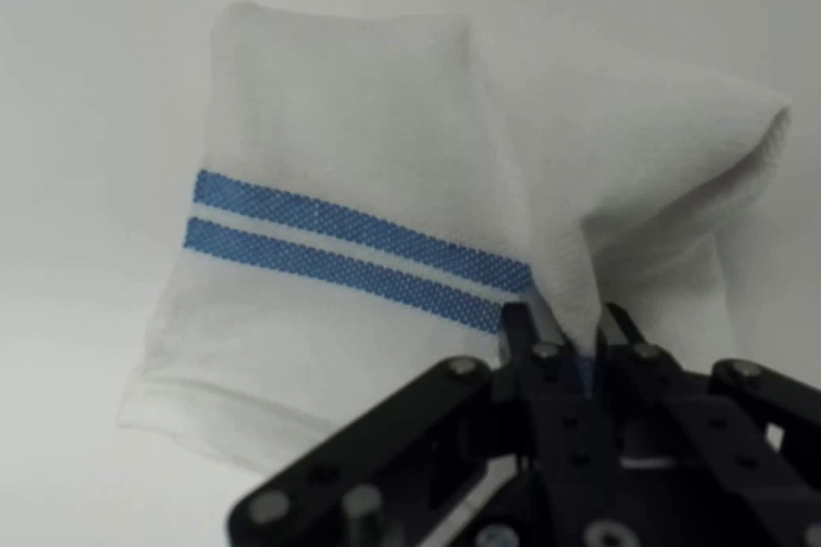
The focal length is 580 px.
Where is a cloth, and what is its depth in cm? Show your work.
Location: (420, 186)
Edge pixels: (194, 203), (728, 327)
Size in the image = sqrt((728 - 194)^2 + (327 - 203)^2) = 548 px
Physical size ≈ 17.6 cm
Distance from the camera = focal length * physical size / size in the image = 580 * 17.6 / 548 = 18.6 cm
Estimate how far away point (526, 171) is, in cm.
17.0
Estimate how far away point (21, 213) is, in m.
0.231
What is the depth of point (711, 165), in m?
0.151
